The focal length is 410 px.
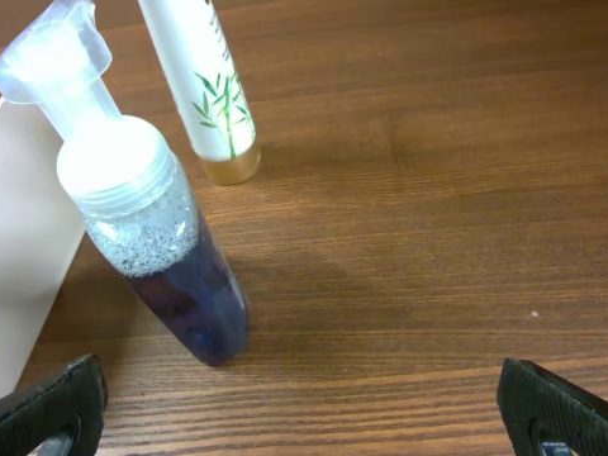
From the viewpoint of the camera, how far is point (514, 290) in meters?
0.23

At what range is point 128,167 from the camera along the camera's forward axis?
0.13m

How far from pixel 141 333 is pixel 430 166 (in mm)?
228

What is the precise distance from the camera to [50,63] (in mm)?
116

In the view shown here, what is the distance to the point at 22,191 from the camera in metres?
0.26

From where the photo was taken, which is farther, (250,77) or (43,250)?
(250,77)

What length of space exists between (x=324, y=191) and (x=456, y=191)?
9.3cm

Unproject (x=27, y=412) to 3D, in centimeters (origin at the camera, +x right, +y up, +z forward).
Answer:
(-4.6, -3.1, 6.9)

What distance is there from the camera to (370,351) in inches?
8.73

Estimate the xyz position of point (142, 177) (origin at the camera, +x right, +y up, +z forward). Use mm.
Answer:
(-53, 17, 137)

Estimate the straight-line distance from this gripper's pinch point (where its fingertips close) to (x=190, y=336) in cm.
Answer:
11.8

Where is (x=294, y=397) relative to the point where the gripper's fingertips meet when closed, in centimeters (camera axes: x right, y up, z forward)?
(-0.7, -5.3, 11.8)

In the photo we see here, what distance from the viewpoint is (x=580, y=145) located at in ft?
0.97

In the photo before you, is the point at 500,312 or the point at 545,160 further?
the point at 545,160

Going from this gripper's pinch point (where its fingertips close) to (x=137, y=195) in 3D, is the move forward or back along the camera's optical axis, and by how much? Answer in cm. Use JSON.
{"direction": "forward", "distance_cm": 4.3}

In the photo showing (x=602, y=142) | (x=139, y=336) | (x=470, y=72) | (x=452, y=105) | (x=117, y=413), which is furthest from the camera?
(x=470, y=72)

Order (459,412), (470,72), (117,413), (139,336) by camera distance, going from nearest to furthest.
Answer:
1. (459,412)
2. (117,413)
3. (139,336)
4. (470,72)

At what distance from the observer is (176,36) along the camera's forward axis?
233 millimetres

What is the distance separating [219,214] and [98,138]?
0.17 metres

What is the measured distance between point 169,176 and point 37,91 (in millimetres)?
45

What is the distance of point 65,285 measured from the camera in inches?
11.14

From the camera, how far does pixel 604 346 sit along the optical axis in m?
0.20

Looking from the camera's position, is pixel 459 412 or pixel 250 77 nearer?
pixel 459 412

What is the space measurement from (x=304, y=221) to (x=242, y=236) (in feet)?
0.15

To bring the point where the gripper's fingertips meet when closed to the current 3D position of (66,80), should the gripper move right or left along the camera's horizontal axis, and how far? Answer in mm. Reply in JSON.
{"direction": "left", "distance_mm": 70}

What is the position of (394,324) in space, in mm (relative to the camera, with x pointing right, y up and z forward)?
(51, -54, 230)
